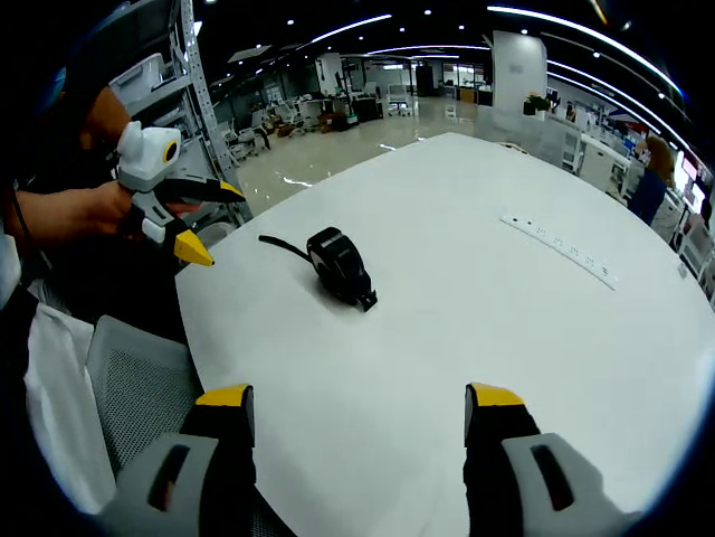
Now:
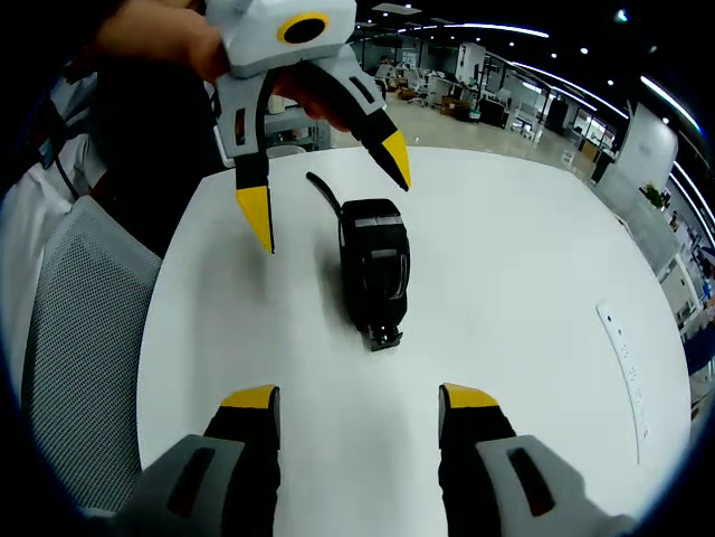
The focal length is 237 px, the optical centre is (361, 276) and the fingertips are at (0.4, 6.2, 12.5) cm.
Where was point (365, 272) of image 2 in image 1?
[340, 268]
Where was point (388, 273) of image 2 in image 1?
[352, 262]
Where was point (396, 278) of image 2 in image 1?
[356, 263]
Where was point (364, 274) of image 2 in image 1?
[340, 269]
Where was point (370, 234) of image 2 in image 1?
[332, 247]
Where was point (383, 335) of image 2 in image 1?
[366, 299]
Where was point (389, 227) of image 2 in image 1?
[339, 240]
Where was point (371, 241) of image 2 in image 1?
[335, 250]
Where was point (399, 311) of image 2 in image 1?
[366, 281]
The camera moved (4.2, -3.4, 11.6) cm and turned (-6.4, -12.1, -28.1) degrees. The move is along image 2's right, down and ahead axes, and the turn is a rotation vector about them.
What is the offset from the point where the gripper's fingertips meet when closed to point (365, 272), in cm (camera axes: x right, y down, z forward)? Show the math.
Same point in image 1: (340, 268)
Lens distortion: small
With the camera's turn undone = (340, 268) rotated by (6.4, 12.1, 28.1) degrees = (401, 245)
Shift in x = 401 - 365 = 36 px
Pixels from centre = 401 - 361 = 40 px
Depth = (focal length × move right - pixels from centre × move ahead) / shift = (237 × 4.2 - 40 × 11.6) / 36 = (995.4 - 464) / 36 = 531.4 / 36 = 14.8 cm
Right of the camera = (x - centre x) × depth / focal length = (365 - 361) × 14.8 / 237 = 0.2 cm
Down from the camera = (y - centre y) × depth / focal length = (272 - 276) × 14.8 / 237 = -0.2 cm
Offset = (right, down, depth) - fingertips = (0.2, -0.2, 14.8) - (0.4, 6.2, 12.5) = (-0.2, -6.4, 2.3) cm
Between the fingers? no
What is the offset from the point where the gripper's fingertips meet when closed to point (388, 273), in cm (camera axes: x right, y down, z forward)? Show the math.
Same point in image 1: (352, 262)
Lens distortion: small
With the camera's turn undone = (352, 262) rotated by (6.4, 12.1, 28.1) degrees = (415, 245)
Shift in y = 245 - 273 = -28 px
Pixels from centre = 245 - 276 = -31 px
Depth = (focal length × move down - pixels from centre × move ahead) / shift = (237 × (-3.4) - (-31) × 11.6) / (-28) = (-805.8 - (-359.6)) / (-28) = -446.2 / (-28) = 15.9 cm
Right of the camera = (x - centre x) × depth / focal length = (388 - 361) × 15.9 / 237 = 1.8 cm
Down from the camera = (y - centre y) × depth / focal length = (273 - 276) × 15.9 / 237 = -0.2 cm
Offset = (right, down, depth) - fingertips = (1.8, -0.2, 15.9) - (0.4, 6.2, 12.5) = (1.4, -6.4, 3.4) cm
Between the fingers? no
